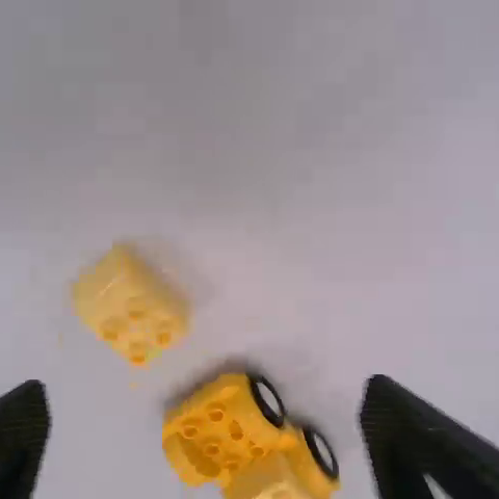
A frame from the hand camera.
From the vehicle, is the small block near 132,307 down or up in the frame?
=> up
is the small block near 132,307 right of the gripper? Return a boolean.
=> false
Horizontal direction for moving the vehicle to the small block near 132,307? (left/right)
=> left
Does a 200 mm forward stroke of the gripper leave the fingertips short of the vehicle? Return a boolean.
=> false
